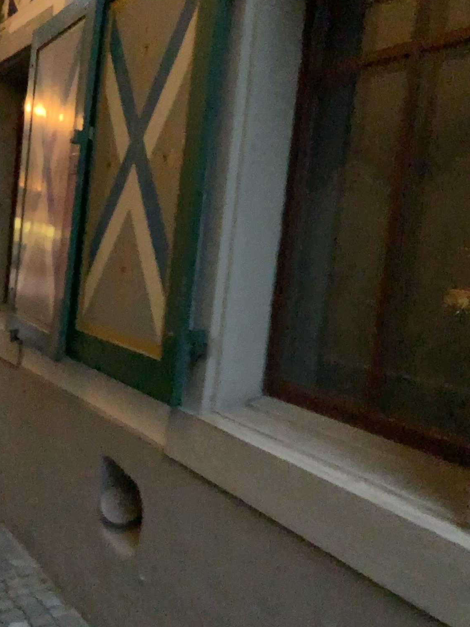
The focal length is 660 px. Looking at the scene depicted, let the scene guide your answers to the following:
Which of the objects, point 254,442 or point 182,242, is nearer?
point 254,442

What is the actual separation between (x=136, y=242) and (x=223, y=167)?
0.47 metres

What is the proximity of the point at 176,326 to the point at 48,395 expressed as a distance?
51.7 inches

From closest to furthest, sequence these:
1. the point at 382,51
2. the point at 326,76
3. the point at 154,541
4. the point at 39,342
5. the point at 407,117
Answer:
the point at 407,117 → the point at 382,51 → the point at 326,76 → the point at 154,541 → the point at 39,342

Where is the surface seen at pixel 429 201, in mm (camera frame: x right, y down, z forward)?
(489, -282, 1654)

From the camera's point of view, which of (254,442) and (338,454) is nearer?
(338,454)

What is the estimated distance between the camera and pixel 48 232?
3062mm

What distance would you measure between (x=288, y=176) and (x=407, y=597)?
1308 mm

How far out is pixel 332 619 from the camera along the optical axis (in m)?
1.46

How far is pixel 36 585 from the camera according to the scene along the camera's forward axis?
2.75 m

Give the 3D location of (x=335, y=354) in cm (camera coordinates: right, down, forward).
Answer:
(29, 12, 189)

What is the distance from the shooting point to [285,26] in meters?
2.00

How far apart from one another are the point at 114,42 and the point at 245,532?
1.85m

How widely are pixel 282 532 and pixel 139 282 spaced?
998mm

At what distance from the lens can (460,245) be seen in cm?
156

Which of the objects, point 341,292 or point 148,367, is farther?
point 148,367

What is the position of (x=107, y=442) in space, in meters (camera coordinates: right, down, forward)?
(-0.48, 0.49, 2.55)

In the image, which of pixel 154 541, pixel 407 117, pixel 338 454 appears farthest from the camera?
pixel 154 541

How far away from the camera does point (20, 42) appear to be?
3804 mm

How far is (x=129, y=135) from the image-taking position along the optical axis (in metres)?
2.34

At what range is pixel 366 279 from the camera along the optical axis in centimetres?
181

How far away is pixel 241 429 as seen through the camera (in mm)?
1829

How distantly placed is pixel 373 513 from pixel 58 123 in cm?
247
